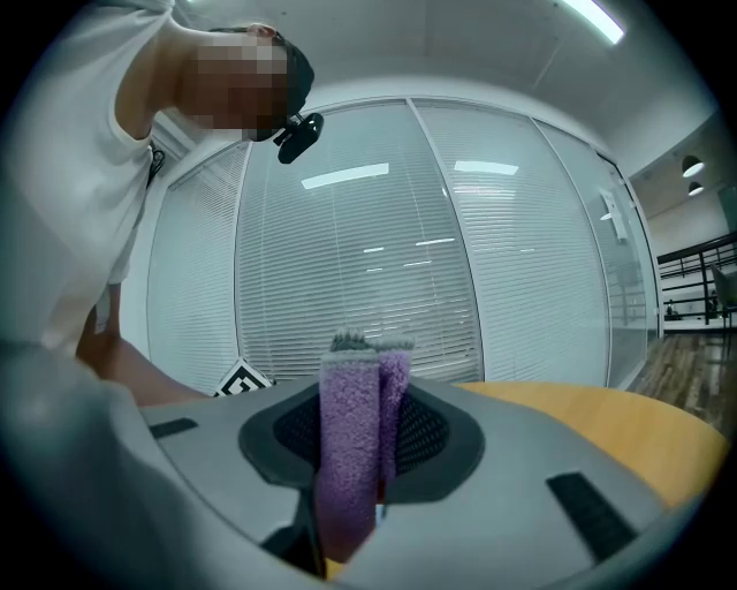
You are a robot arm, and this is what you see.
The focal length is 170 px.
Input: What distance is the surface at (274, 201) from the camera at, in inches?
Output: 30.9 in
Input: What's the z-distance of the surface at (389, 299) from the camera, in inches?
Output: 27.0 in
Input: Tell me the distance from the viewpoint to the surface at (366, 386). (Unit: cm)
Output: 6.9 cm
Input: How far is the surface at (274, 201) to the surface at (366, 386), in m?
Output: 0.998 m
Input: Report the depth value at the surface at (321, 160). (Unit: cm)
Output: 78.5 cm
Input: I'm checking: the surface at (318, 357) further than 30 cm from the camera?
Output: Yes
